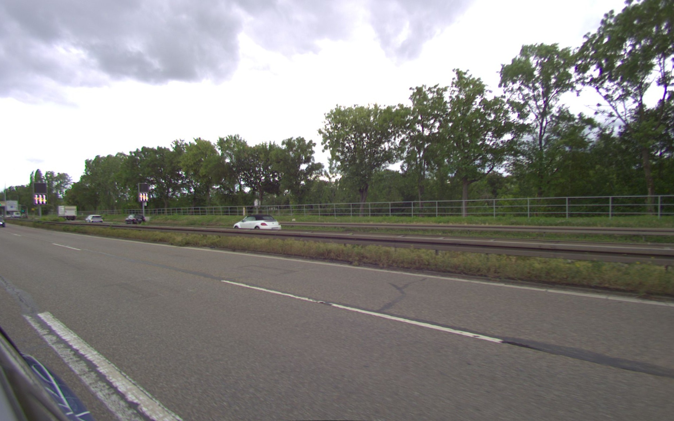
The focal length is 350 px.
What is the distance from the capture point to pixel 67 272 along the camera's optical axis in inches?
365

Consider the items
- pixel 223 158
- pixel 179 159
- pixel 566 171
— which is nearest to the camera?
pixel 566 171

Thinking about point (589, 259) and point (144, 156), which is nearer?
point (589, 259)

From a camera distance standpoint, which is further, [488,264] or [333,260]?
[333,260]

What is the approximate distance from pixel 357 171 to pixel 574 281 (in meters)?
27.4

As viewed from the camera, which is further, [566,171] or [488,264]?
[566,171]

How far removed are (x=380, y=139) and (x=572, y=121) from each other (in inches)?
610

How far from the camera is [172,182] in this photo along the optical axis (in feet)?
231

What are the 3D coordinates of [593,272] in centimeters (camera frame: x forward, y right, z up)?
(680, 508, -120)

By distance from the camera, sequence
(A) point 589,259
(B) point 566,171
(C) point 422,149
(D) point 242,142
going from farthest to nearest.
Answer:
1. (D) point 242,142
2. (C) point 422,149
3. (B) point 566,171
4. (A) point 589,259

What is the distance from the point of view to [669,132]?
2307cm

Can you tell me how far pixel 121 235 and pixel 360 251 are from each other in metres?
20.3

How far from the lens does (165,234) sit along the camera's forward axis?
1917cm

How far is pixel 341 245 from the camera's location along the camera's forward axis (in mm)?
10674

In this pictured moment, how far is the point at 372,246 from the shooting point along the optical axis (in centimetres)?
1140

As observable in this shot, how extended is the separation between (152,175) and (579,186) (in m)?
63.4

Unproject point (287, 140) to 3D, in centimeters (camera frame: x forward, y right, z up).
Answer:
(3985, -507, 761)

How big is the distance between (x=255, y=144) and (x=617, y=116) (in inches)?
1712

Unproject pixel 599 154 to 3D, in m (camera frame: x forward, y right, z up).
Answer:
(26.61, 20.33, 4.08)

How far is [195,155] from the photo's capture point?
187 feet

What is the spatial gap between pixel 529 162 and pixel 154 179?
2581 inches

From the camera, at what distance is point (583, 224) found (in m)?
18.8

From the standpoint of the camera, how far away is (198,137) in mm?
66581
